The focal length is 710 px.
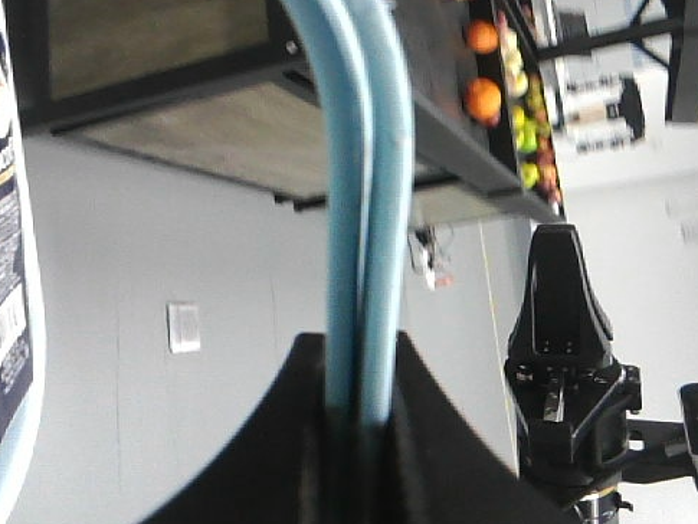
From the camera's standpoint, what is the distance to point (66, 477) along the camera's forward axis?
52.35 inches

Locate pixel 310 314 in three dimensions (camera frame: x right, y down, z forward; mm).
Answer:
(-128, 172, 2355)

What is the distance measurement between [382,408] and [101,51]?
120.5 cm

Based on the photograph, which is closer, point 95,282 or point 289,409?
point 289,409

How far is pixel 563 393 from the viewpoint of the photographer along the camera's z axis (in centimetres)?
41.3

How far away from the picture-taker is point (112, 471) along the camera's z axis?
1.44 m

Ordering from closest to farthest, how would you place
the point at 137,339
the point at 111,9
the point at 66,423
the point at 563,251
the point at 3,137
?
the point at 3,137 < the point at 563,251 < the point at 111,9 < the point at 66,423 < the point at 137,339

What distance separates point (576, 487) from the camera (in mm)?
353

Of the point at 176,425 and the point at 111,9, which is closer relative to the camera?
the point at 111,9

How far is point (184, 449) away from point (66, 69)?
88.2cm

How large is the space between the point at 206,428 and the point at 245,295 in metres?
0.40

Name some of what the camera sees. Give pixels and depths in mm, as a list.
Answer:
- handles (366,176): 91 mm

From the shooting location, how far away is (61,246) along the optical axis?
1388 mm

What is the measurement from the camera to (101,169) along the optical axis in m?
1.53

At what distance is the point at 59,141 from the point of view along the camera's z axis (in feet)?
4.64

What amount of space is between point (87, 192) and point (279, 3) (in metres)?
0.68

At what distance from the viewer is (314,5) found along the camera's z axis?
86 mm

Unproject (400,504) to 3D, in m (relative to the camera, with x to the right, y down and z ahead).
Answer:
(0.005, 0.024, 0.073)
